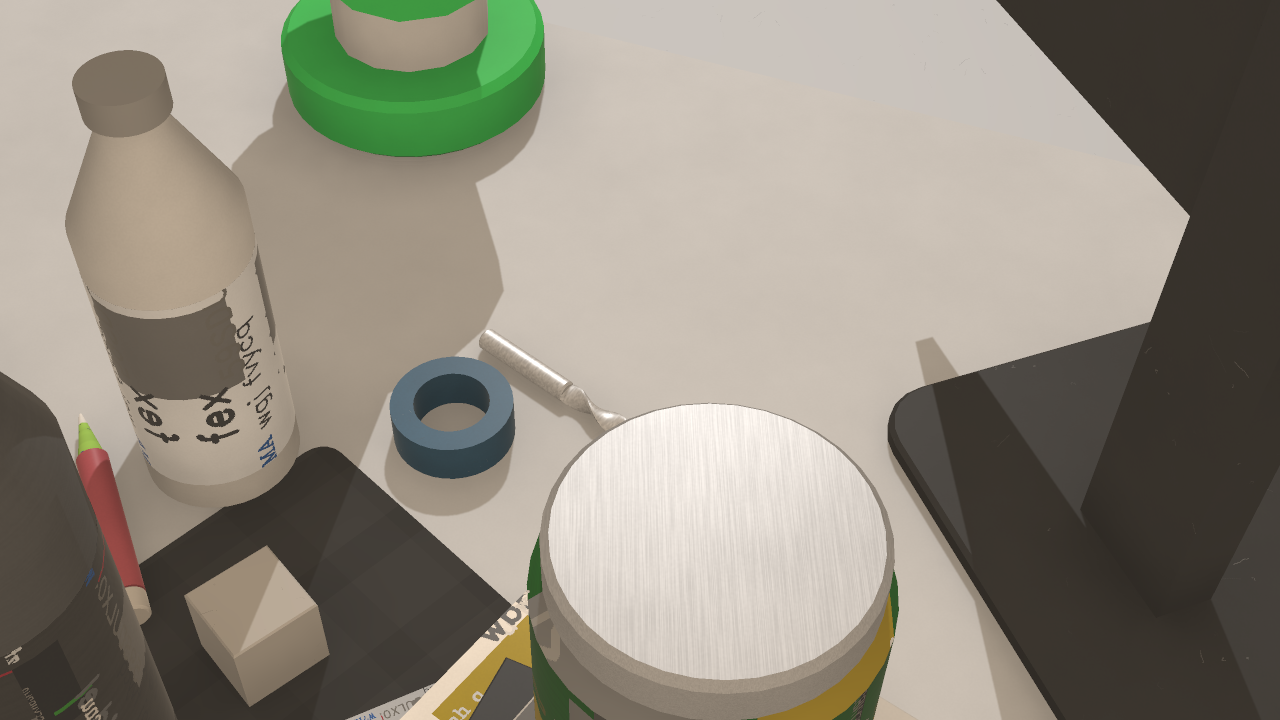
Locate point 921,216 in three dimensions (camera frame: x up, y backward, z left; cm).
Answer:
(7.0, -76.4, -13.8)

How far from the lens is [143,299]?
547mm

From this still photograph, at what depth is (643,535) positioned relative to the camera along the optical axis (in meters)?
0.340

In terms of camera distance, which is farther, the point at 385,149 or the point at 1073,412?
the point at 385,149

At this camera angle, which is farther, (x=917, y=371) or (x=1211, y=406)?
(x=917, y=371)

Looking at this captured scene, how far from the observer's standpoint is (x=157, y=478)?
25.02 inches

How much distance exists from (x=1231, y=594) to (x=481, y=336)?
0.329 meters

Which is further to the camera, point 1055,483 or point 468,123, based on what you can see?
point 468,123

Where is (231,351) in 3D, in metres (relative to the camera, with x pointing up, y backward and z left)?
(0.003, -0.580, 0.152)

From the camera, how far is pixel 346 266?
2.407 ft

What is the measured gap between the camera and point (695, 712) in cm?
32.3

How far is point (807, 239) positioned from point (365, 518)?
0.257 m

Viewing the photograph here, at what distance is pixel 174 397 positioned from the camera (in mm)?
585

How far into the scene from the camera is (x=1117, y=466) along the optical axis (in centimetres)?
59.7

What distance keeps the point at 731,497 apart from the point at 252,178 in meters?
0.492

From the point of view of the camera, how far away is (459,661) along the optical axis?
54.4 cm

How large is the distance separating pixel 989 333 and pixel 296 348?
0.314 metres
